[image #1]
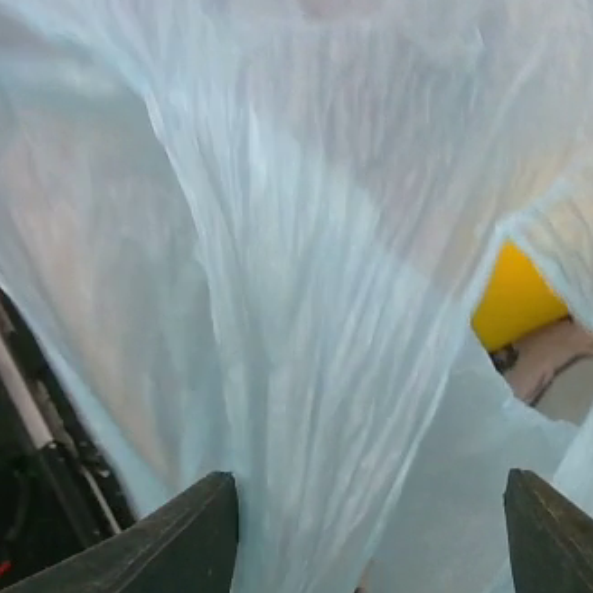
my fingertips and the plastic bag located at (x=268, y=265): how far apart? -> 5.1 centimetres
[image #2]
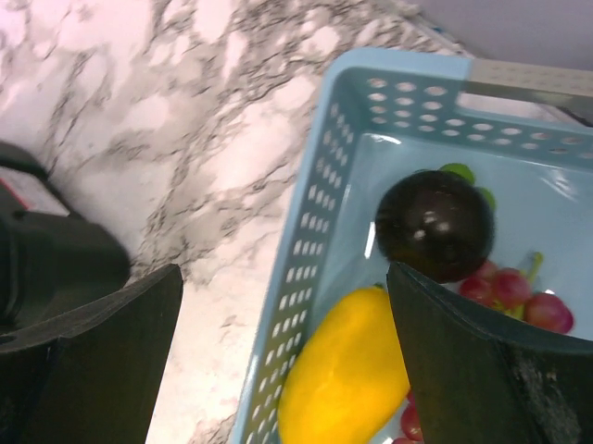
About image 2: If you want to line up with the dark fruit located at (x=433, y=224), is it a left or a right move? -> right
